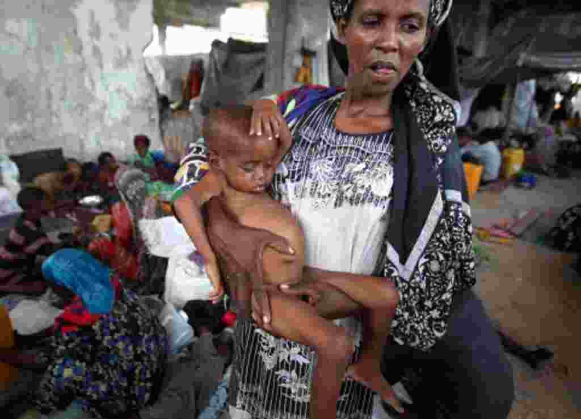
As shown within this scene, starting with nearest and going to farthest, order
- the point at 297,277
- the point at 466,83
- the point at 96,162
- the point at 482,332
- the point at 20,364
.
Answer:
1. the point at 297,277
2. the point at 482,332
3. the point at 20,364
4. the point at 96,162
5. the point at 466,83

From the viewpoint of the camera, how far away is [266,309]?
3.15ft

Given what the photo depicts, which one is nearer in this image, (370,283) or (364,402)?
(370,283)

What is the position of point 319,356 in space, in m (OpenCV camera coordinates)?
(0.07, 0.35, 0.94)

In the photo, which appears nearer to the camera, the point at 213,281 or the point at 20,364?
the point at 213,281

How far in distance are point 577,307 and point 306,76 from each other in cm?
472

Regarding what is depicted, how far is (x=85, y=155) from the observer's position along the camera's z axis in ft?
18.9

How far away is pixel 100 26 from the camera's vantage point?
540cm

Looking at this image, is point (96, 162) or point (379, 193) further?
point (96, 162)

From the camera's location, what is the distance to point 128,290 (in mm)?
2398

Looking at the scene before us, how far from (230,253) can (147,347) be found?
5.34 ft

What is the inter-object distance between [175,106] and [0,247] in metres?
5.74

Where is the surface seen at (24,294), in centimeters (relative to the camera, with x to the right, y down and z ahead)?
(-228, 72, 334)

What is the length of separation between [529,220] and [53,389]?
6.62 meters

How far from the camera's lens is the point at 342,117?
1.23 meters

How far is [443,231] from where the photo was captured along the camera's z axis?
43.3 inches

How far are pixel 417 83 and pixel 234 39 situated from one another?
743 cm

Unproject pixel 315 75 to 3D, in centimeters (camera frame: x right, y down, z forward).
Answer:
(41, -220, 642)

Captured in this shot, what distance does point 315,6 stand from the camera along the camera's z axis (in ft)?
20.5

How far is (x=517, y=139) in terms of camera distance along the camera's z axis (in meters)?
10.1

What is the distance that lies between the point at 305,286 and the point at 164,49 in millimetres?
13461

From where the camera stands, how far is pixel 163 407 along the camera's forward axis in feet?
7.61

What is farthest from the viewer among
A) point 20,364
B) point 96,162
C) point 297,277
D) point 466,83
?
point 466,83
